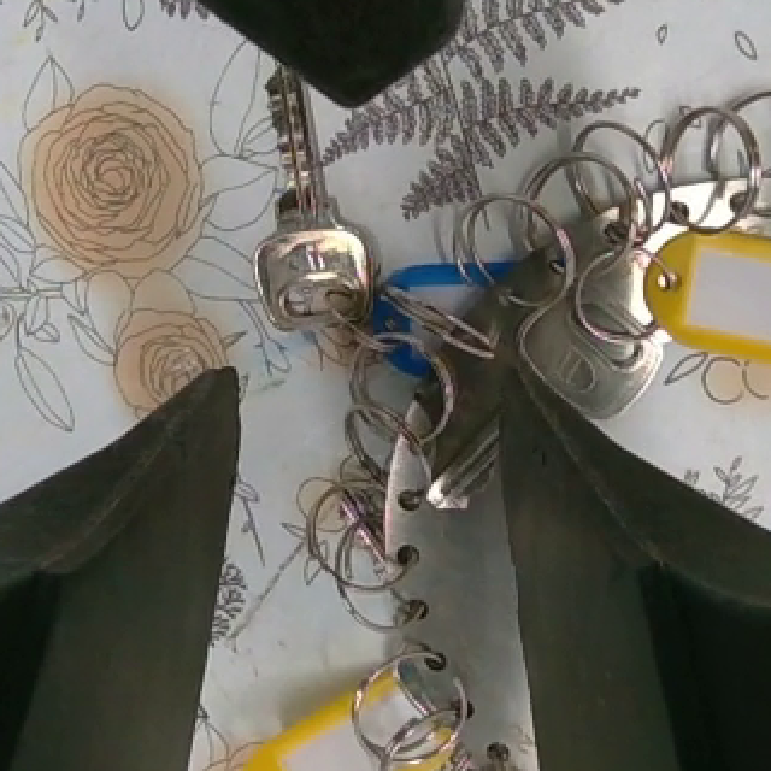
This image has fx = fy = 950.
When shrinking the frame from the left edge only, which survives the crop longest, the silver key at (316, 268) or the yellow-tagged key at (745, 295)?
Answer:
the yellow-tagged key
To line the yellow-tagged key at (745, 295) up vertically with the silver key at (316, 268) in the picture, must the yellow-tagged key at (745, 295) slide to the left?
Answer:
yes
